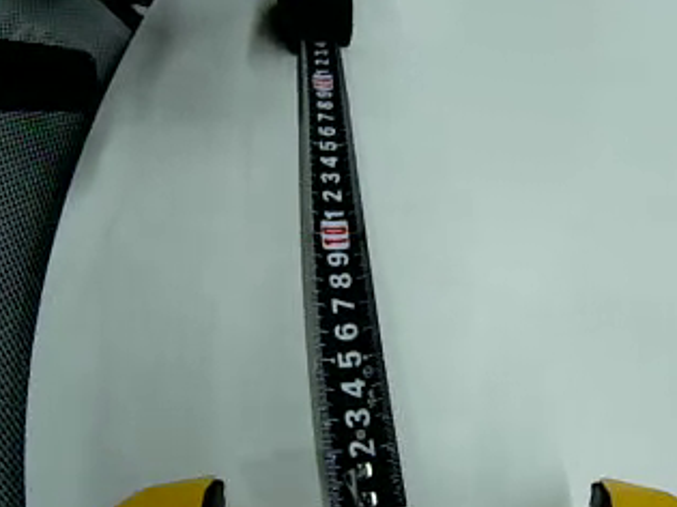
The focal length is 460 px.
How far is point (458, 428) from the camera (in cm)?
14.9
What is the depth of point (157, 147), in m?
0.22
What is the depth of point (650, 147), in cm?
21.3
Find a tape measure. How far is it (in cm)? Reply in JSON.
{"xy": [355, 435], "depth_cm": 13.6}
